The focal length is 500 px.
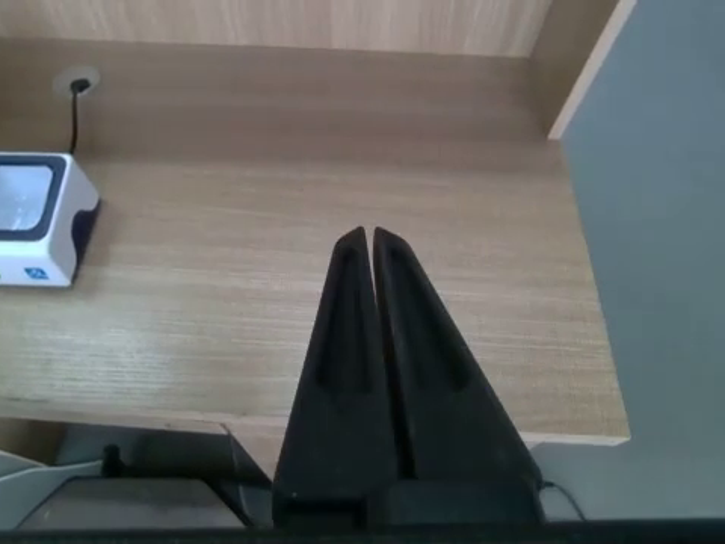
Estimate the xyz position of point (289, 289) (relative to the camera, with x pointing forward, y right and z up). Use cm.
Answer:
(46.6, -7.0, -1.6)

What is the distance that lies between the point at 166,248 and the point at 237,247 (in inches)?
2.76

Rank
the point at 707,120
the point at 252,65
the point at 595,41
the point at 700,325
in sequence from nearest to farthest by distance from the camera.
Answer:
the point at 595,41
the point at 252,65
the point at 700,325
the point at 707,120

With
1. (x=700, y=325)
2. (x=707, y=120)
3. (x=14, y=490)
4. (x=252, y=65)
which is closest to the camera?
(x=252, y=65)

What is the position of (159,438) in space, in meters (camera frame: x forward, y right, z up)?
(1.036, -0.440, -0.362)

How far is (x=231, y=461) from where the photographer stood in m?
1.024

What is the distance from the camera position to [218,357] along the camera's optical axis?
1.399ft

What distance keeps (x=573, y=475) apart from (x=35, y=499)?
1132mm

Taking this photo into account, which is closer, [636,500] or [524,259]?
[524,259]

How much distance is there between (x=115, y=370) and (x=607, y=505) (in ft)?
3.523

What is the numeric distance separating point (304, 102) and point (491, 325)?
34.3 cm

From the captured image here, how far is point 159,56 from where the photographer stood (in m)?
0.616

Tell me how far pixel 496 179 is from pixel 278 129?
253 mm

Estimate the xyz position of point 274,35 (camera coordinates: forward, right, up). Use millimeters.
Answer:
(614, -112, 299)

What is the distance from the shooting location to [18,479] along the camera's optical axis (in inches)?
38.04

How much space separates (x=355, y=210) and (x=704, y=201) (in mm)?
1468

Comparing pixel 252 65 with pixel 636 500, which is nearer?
pixel 252 65

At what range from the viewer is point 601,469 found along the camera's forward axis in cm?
111.9

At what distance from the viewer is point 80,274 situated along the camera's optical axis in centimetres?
45.2

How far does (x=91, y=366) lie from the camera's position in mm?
410

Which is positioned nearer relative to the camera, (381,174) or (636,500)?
(381,174)

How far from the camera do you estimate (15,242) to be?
0.401 meters

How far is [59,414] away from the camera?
0.416m
